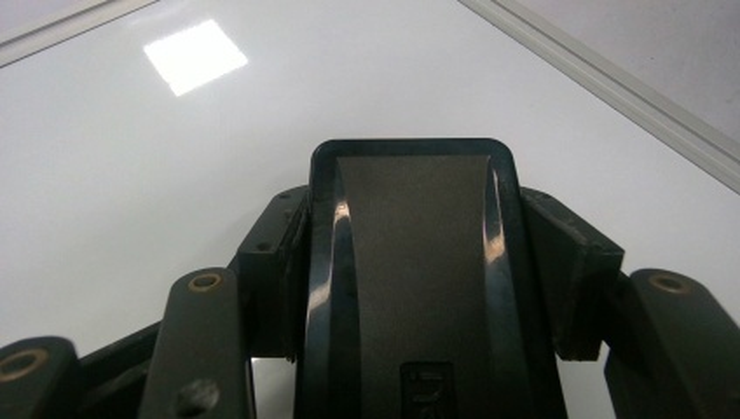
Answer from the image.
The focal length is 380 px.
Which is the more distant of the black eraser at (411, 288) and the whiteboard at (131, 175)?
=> the whiteboard
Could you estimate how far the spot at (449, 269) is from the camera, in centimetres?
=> 7.9 centimetres
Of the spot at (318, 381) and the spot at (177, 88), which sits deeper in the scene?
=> the spot at (177, 88)
